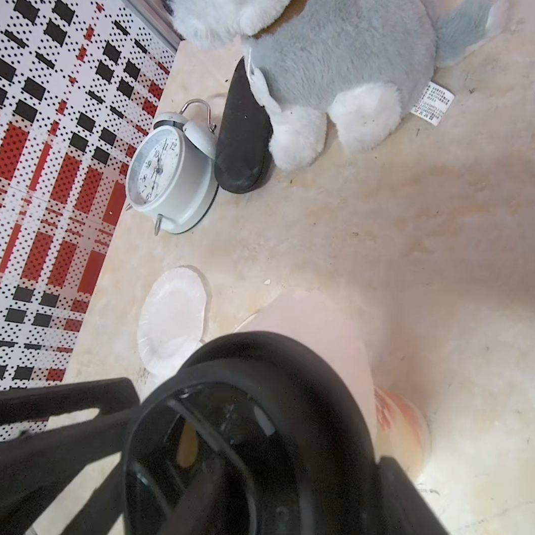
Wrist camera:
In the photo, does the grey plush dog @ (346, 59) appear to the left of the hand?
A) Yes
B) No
B
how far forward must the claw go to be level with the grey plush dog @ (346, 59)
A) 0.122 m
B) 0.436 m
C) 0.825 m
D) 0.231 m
D
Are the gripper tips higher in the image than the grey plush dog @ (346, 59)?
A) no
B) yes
A
